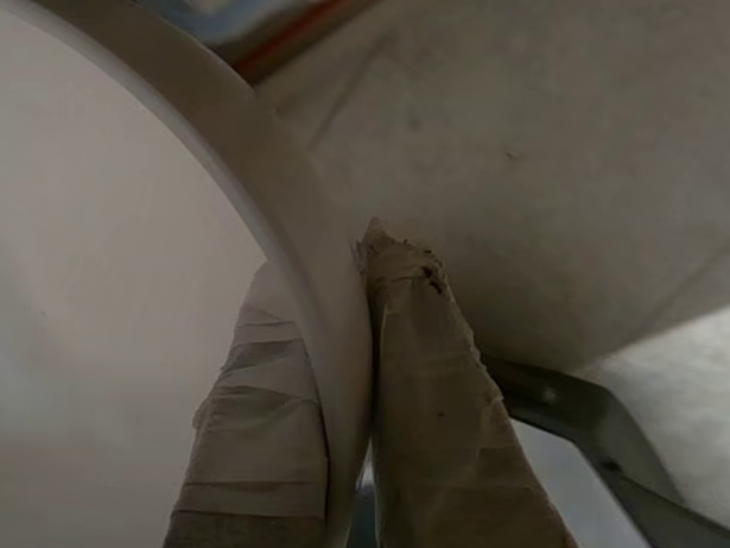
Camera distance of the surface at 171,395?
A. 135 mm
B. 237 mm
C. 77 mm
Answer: A. 135 mm
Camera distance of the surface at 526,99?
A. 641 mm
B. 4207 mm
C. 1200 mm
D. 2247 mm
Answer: A. 641 mm
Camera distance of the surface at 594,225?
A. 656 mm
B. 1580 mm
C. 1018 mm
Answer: A. 656 mm
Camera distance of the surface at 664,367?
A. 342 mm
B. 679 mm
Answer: B. 679 mm
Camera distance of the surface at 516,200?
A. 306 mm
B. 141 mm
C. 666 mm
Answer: C. 666 mm
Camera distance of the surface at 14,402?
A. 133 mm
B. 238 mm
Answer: A. 133 mm
